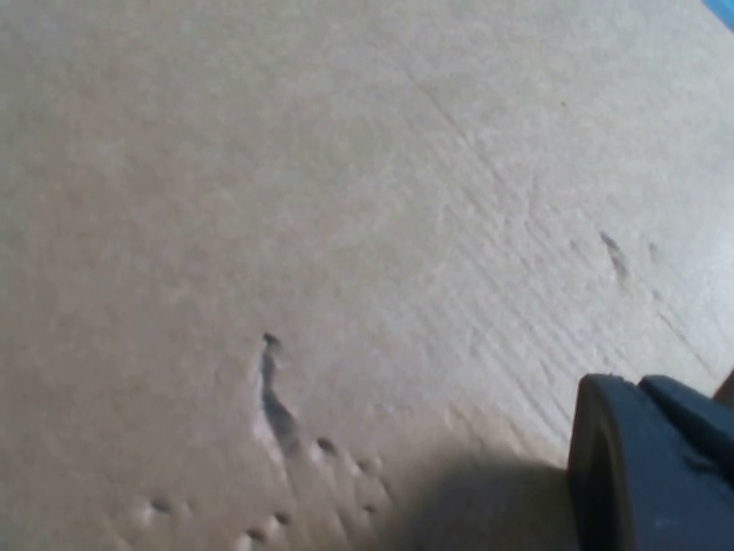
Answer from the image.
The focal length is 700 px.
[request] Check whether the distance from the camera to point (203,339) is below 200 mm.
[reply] yes
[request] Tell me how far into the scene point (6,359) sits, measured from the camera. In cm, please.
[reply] 7.7 cm
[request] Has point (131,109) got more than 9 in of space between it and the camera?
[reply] no
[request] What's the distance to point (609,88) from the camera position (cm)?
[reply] 16.3 cm
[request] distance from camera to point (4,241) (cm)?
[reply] 8.4 cm
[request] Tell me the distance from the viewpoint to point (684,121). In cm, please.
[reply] 16.9 cm
